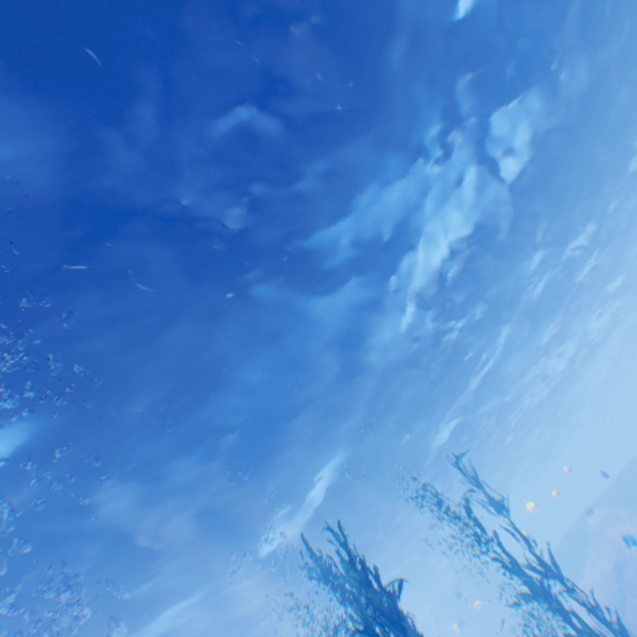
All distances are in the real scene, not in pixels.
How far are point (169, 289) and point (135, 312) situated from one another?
846 mm

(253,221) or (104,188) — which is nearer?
(104,188)

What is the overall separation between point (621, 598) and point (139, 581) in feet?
80.7

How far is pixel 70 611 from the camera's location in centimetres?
1392

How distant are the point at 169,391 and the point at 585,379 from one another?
40.8m

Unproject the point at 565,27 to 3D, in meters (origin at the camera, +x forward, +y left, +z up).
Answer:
(12.37, -7.51, 8.84)

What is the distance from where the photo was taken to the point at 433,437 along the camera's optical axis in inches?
961

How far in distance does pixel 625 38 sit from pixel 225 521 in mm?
22430

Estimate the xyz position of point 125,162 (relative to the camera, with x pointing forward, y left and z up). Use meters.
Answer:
(7.70, 3.42, 2.80)

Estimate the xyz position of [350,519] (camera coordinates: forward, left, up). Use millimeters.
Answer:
(23521, -1716, -10363)

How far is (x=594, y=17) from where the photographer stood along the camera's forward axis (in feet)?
42.2

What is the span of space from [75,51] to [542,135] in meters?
14.5

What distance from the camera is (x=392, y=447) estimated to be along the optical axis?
2173 centimetres

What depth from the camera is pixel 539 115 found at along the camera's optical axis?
551 inches

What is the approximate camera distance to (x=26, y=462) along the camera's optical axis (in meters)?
10.1

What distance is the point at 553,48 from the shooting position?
12549 millimetres

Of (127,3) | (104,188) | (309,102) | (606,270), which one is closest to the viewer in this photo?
(127,3)

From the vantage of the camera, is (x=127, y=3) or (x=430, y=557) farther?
(x=430, y=557)

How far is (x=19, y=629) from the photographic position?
1303 centimetres

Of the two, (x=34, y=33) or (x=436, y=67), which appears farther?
(x=436, y=67)

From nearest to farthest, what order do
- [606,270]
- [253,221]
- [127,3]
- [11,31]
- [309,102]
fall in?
[11,31] < [127,3] < [309,102] < [253,221] < [606,270]

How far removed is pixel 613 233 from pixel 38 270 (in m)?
27.6

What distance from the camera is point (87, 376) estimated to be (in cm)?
972
